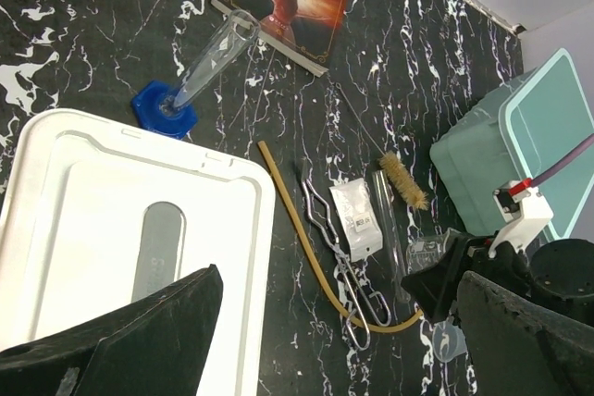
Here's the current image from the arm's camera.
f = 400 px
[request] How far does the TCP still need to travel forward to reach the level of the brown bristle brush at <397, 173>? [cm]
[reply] 32 cm
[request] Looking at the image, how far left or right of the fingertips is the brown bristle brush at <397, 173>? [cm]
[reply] right by 8 cm
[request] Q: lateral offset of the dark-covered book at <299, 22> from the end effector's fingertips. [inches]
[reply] left by 2 in
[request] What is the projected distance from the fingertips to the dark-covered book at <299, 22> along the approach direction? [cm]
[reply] 40 cm
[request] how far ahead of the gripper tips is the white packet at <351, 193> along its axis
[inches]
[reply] 11 in
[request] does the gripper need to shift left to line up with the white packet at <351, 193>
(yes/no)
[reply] no
